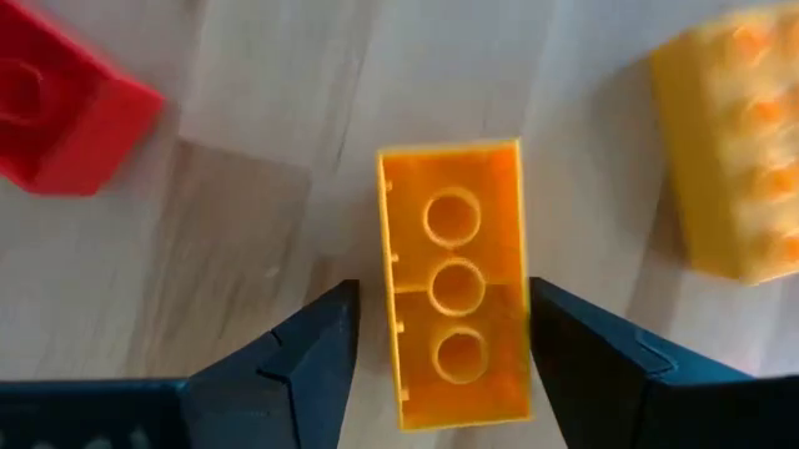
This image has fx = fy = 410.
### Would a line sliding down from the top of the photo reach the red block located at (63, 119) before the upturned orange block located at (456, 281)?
yes

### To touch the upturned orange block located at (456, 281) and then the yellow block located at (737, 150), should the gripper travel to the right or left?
right

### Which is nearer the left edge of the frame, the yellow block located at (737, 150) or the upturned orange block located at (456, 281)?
the upturned orange block

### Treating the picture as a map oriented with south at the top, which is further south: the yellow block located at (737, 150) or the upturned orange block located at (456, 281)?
the yellow block

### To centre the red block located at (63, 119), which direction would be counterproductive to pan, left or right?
right

